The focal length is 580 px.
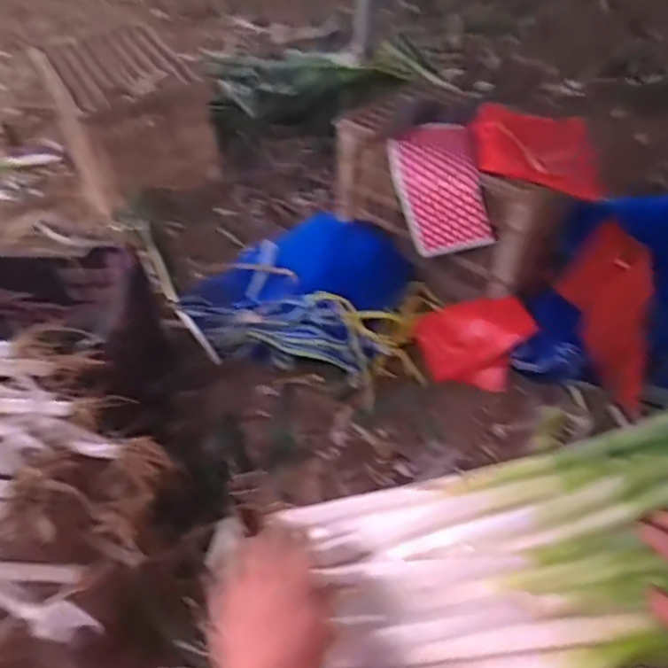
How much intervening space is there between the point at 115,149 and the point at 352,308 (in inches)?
30.16

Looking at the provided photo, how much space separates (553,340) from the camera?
3.562 feet

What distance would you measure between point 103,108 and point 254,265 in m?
0.511

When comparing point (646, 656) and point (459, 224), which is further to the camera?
point (459, 224)

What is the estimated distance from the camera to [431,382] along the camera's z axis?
1.167 meters

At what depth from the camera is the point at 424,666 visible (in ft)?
1.777

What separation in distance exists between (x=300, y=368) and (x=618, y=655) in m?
0.744

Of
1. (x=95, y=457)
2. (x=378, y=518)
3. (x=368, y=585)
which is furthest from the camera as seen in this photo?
(x=95, y=457)

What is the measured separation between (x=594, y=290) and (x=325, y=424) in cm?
64.5

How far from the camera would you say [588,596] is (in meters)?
0.555

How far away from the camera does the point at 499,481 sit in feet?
2.105

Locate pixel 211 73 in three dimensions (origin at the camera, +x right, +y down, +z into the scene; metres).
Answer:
(-0.444, -0.943, 2.107)

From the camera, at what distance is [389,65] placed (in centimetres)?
219.5

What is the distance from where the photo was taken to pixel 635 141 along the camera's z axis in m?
1.940

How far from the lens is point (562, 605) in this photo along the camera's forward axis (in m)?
0.554

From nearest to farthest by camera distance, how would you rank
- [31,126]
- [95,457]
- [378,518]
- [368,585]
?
[368,585] → [378,518] → [95,457] → [31,126]

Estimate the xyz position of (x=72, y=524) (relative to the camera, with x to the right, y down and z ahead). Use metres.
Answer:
(-0.316, 0.229, 0.703)

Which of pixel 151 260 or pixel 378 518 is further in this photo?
pixel 151 260

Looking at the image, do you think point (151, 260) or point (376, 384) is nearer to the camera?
point (376, 384)

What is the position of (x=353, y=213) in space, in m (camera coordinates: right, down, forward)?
(0.046, -0.292, 1.417)

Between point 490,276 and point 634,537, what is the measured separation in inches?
29.21

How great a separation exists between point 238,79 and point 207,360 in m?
1.289

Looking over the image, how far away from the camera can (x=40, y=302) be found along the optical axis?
43.98 inches
